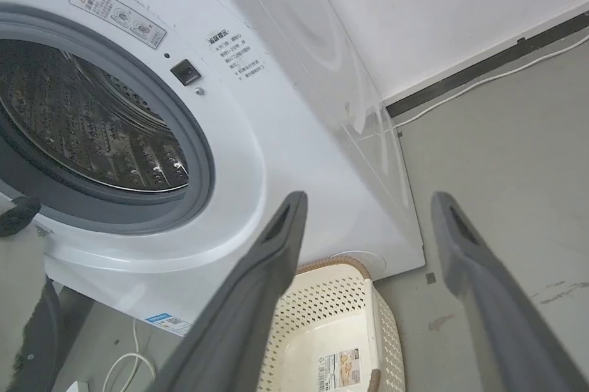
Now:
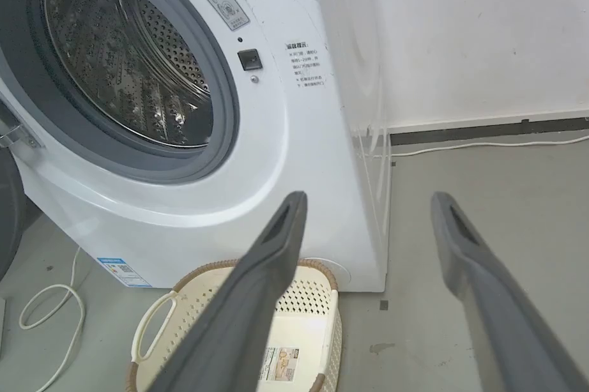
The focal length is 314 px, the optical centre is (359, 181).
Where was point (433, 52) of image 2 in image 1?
[397, 6]
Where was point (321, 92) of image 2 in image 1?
[266, 76]
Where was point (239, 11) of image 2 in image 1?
[153, 26]
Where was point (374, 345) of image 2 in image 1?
[431, 322]
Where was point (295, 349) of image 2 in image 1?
[354, 350]
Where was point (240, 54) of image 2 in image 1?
[174, 71]
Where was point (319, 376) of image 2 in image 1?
[374, 372]
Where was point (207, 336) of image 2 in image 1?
on the gripper
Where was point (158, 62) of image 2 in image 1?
[135, 118]
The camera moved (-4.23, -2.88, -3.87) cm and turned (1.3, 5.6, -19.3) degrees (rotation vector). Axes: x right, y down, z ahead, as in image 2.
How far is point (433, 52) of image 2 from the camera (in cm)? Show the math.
Match in image 1: (397, 6)
Lens distortion: small
With the camera's turn undone = (397, 6) rotated by (-1.3, -5.6, 19.3) degrees = (419, 34)
Disparity in y = 34 - 52 = -18 px
Pixels from centre = 34 - 181 = -147 px
Depth = (focal length * move down - pixels from centre * move ahead) / disparity = (314 * (-2.88) - (-147) * (-3.87)) / (-18) = (-904.32 - 568.89) / (-18) = -1473.21 / (-18) = 81.8 cm
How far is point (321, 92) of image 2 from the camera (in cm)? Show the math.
Match in image 1: (266, 76)
Lens distortion: small
With the camera's turn undone = (266, 76) rotated by (-1.3, -5.6, 19.3) degrees = (273, 50)
Disparity in x = 273 - 321 = -48 px
Pixels from centre = 273 - 359 = -86 px
Depth = (focal length * move right - pixels from centre * move ahead) / disparity = (314 * (-4.23) - (-86) * (-3.87)) / (-48) = (-1328.22 - 332.82) / (-48) = -1661.04 / (-48) = 34.6 cm
